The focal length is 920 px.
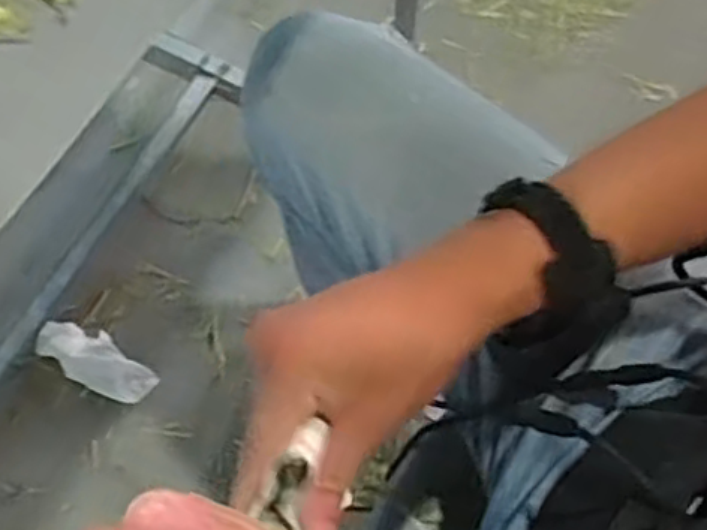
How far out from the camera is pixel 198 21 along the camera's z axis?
4.470 ft

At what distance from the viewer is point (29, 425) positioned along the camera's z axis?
3.674 ft

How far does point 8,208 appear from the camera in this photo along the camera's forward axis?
0.983 ft

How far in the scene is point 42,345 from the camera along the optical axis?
1.152m

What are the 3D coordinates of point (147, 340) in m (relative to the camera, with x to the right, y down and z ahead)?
(-0.266, 0.098, 1.176)

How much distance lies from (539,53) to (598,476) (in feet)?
3.125

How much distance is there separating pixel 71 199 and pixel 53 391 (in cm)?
26.6

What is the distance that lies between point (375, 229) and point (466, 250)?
20.1cm

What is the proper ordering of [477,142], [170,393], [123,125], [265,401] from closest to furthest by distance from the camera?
[265,401] < [477,142] < [170,393] < [123,125]

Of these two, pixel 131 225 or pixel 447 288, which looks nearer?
pixel 447 288

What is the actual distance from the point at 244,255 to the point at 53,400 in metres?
0.305

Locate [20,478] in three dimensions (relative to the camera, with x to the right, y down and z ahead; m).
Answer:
(-0.401, 0.257, 1.095)

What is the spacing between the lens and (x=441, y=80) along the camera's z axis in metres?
0.599

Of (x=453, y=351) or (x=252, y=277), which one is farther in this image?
(x=252, y=277)

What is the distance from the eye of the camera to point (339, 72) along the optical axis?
0.578m

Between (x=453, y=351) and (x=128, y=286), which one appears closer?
(x=453, y=351)

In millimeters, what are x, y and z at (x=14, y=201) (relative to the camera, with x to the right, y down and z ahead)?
(-112, -21, 301)

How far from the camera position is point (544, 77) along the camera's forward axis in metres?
1.332

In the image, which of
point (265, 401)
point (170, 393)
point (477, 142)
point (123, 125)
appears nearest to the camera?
point (265, 401)

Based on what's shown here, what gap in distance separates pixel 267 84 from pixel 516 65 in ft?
2.605

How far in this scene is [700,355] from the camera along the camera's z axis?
52.6cm

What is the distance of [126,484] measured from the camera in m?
1.108

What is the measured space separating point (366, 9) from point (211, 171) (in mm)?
393
